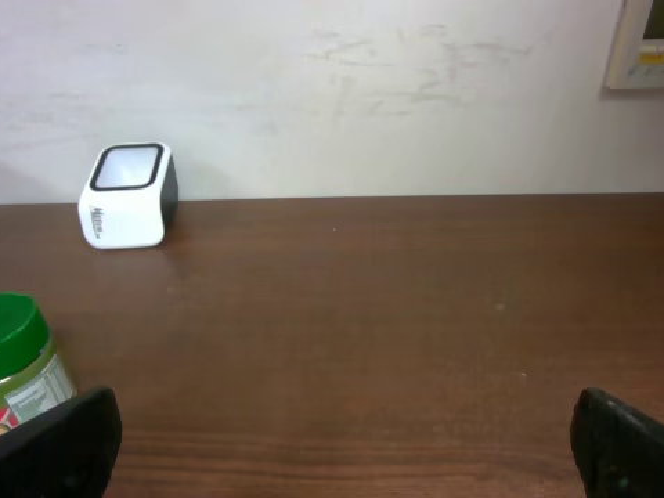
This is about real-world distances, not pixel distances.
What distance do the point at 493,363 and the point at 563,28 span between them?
0.413 m

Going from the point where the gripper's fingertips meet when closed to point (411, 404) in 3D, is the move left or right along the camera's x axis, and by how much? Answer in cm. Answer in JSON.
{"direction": "right", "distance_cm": 5.3}

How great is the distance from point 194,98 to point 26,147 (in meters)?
0.249

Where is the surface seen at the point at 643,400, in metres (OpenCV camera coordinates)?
(0.216, 0.105, 0.303)

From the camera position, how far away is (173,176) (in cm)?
58.5

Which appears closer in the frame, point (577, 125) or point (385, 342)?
point (385, 342)

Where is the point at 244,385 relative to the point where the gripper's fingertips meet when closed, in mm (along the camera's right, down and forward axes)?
(-66, 66, 236)

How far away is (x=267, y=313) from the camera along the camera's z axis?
406mm

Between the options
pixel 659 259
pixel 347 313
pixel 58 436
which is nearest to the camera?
pixel 58 436

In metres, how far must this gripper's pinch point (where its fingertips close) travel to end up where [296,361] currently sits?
0.261

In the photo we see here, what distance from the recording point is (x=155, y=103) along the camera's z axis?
57.4cm

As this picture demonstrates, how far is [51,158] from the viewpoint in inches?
24.34

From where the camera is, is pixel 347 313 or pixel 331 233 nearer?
pixel 347 313

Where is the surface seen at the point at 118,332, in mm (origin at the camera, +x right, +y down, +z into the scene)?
(-184, 72, 389)

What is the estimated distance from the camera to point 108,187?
50.9 centimetres

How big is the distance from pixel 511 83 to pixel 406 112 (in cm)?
13.2

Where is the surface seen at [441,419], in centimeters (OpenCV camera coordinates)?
(7.3, 11.3, 29.6)

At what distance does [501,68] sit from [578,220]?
209mm

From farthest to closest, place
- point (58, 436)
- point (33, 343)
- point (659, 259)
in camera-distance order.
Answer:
point (659, 259)
point (33, 343)
point (58, 436)

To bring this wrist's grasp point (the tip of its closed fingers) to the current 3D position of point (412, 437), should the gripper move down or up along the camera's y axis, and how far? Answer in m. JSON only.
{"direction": "down", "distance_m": 0.086}

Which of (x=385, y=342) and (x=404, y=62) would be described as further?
(x=404, y=62)

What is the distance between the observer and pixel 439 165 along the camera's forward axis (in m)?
0.602

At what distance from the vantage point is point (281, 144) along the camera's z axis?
59.6cm

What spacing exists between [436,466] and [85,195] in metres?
0.451

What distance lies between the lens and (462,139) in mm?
583

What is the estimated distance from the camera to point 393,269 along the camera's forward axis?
461 mm

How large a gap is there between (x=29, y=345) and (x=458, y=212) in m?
0.472
